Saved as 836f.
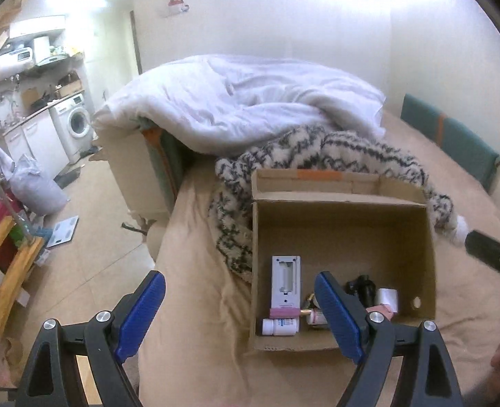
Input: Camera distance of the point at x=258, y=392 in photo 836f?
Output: 221 mm
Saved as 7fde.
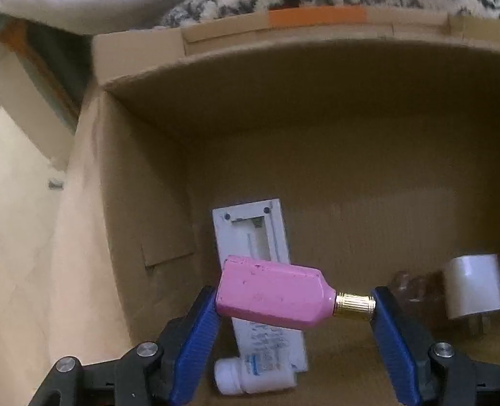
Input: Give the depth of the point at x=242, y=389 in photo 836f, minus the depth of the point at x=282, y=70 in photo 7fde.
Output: 93 mm
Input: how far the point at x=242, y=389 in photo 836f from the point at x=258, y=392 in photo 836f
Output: 25 mm
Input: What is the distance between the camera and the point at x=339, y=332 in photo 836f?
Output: 75 mm
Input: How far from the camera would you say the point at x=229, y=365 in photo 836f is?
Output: 249 mm
